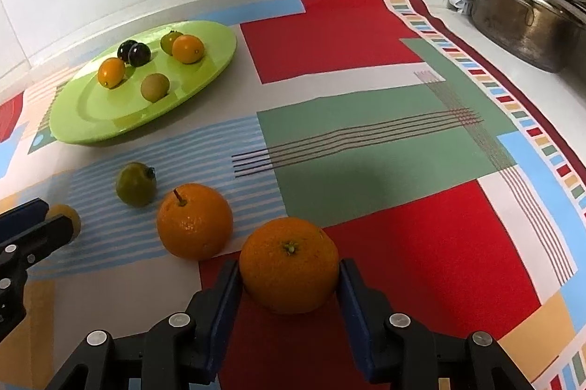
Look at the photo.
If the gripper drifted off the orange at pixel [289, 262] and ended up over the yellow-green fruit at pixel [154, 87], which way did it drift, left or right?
Left.
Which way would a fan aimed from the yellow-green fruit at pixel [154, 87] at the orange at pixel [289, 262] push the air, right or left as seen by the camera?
Right.
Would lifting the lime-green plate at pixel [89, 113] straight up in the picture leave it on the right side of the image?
No.
